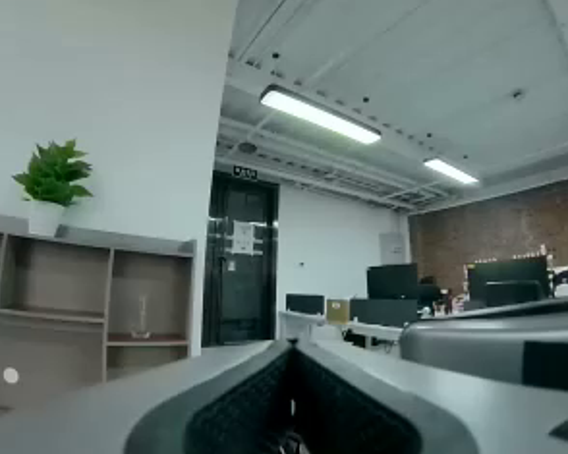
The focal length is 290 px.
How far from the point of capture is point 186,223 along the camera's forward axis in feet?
3.423

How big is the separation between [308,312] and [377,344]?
108.7 cm

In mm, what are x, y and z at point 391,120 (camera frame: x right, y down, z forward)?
(1184, -1166, 2953)

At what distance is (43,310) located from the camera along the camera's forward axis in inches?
28.65

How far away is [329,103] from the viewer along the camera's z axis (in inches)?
105.63

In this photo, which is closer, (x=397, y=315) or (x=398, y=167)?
(x=397, y=315)

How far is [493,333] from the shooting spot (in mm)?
87

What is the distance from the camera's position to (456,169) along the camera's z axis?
10.940 ft

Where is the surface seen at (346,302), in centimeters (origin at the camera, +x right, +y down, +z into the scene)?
(66.3, 81.0, 303.2)

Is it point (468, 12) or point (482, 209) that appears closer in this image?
point (468, 12)

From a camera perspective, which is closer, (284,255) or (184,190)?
(184,190)

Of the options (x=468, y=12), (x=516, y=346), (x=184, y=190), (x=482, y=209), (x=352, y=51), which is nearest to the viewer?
(x=516, y=346)

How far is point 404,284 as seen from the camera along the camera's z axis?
2.571 m

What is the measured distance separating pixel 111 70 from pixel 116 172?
421 millimetres

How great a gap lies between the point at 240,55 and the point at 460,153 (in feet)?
10.577

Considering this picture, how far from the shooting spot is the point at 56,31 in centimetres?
82.3

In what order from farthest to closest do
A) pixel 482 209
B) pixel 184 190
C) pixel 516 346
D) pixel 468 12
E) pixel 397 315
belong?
1. pixel 482 209
2. pixel 397 315
3. pixel 468 12
4. pixel 184 190
5. pixel 516 346

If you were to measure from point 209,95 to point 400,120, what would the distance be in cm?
248.3

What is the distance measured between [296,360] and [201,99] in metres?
1.242

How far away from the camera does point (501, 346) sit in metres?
0.080

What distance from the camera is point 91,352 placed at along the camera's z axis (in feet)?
2.650

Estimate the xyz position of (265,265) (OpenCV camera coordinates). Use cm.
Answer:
(-27.2, 57.3, 428.5)

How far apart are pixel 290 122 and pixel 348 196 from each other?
99.05 inches
